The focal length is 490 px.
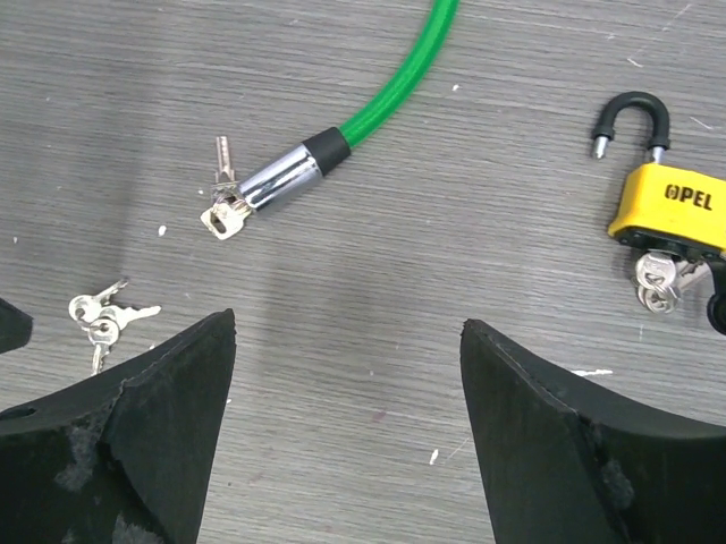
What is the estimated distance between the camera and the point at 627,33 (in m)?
0.262

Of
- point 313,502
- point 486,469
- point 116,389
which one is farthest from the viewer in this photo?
point 313,502

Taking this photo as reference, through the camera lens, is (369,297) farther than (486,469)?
Yes

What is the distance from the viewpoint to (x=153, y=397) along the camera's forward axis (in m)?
0.092

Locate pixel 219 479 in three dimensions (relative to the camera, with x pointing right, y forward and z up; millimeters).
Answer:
(-76, 255, -110)

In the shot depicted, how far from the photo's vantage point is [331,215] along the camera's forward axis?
26.0 centimetres

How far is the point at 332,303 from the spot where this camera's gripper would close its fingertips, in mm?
109

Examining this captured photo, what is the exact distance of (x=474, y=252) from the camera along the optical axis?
0.259 meters

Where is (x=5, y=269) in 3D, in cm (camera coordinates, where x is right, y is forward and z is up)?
(-19.3, 25.8, 0.2)

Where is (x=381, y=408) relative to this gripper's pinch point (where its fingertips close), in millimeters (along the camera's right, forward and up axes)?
(16, 107, -54)

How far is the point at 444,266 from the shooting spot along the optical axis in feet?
0.849

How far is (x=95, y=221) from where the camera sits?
259 mm

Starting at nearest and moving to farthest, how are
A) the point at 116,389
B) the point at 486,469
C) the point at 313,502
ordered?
the point at 116,389 → the point at 486,469 → the point at 313,502

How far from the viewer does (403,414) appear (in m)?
0.256

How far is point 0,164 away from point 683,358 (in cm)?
37.9

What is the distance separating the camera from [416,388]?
0.842ft

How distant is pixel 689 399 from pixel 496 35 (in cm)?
21.7

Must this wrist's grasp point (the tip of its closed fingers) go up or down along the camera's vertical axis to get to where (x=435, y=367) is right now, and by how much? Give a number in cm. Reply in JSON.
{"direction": "down", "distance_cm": 3.3}

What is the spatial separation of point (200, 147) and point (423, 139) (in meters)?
0.119

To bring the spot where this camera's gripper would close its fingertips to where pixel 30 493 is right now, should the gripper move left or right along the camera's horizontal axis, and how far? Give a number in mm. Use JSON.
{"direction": "left", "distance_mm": 33}

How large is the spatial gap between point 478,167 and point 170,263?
17.1 cm

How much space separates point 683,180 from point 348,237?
164 mm

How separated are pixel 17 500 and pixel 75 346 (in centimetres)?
23.1

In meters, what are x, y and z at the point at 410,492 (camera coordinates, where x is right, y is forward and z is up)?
(0.024, 0.255, -0.115)

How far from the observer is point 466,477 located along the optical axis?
255 mm

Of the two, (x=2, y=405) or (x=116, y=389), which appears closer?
(x=116, y=389)
